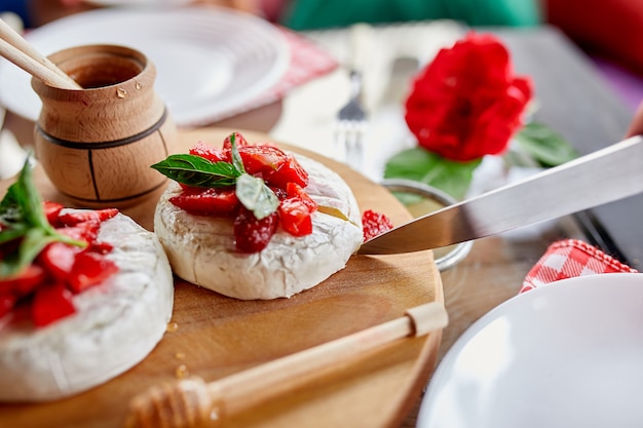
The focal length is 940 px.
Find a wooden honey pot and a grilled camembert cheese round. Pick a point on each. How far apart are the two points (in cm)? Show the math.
Wooden honey pot: at (104, 127), depth ≈ 56.2 cm
Grilled camembert cheese round: at (279, 258), depth ≈ 52.1 cm
Offset in the image plane ≈ 13.1 cm
Depth offset = 56.2 - 52.1 = 4.1 cm
Distance = sqrt(offset in the image plane^2 + depth offset^2) = sqrt(13.1^2 + 4.1^2) = 13.7 cm
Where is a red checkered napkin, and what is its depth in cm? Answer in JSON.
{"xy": [571, 264], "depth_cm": 57.8}
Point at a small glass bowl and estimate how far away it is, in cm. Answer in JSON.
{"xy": [426, 205], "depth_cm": 63.7}
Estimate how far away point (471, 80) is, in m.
0.68
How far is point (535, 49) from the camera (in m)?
0.89
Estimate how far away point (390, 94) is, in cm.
81.1
